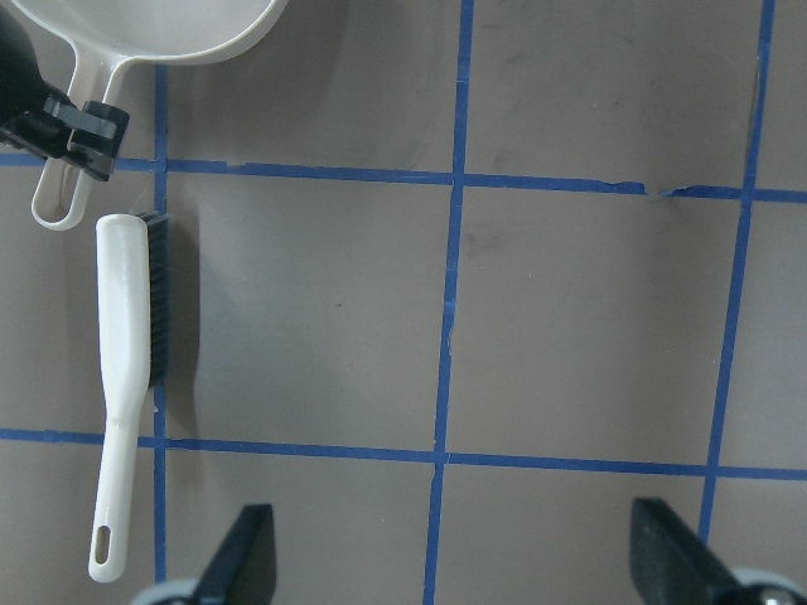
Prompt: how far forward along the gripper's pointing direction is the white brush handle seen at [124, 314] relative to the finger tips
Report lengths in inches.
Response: To be level with the white brush handle seen at [124, 314], the gripper must still advance 11.2 inches.

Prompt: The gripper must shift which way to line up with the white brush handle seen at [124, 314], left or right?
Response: In the photo, the white brush handle seen at [124, 314] is found to the left of the gripper.

